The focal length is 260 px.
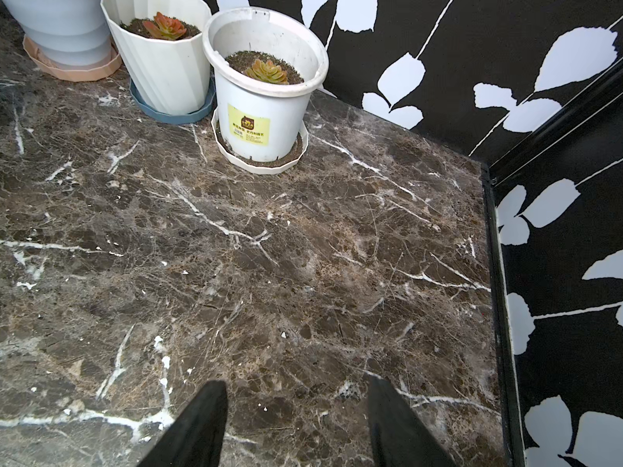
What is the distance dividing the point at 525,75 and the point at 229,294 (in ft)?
2.05

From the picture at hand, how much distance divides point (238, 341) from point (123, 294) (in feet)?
0.49

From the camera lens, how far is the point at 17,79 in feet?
1.25

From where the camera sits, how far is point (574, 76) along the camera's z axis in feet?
1.63

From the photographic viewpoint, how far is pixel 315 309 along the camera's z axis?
1.183 feet

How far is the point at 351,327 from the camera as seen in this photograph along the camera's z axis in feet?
1.20

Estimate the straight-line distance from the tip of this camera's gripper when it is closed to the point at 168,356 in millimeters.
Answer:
260

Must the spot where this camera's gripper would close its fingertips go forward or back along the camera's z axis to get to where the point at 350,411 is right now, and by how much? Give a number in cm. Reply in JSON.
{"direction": "forward", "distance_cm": 22.4}

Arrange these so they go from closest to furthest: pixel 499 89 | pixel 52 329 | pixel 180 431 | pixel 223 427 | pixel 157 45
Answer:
pixel 180 431, pixel 223 427, pixel 52 329, pixel 157 45, pixel 499 89

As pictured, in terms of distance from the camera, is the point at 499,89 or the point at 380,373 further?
the point at 499,89

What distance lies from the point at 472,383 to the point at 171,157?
0.54 meters

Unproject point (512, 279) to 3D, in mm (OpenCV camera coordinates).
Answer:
(392, 85, 541)

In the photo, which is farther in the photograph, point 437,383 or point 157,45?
point 437,383

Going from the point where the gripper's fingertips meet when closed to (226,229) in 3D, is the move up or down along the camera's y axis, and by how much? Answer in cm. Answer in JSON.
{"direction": "up", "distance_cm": 5.7}

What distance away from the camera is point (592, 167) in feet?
1.57

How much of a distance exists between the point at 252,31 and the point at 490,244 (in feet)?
1.79

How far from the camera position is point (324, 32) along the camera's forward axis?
0.52 metres

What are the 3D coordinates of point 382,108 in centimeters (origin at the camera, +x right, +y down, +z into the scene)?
(15.7, -26.2, 61.1)

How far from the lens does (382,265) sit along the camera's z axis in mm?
426

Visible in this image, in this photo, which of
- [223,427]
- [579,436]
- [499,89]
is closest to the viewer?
[223,427]

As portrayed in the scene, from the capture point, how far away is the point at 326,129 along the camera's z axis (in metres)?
0.53

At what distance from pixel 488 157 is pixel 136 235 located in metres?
0.73

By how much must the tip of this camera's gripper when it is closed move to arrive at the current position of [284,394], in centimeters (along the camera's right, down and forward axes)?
(-2.6, 12.5, 21.1)

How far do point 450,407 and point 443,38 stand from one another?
559 millimetres

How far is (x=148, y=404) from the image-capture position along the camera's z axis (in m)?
0.26

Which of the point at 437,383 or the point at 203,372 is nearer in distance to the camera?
the point at 203,372

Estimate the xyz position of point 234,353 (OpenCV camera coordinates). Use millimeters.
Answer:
(-94, 135, 307)
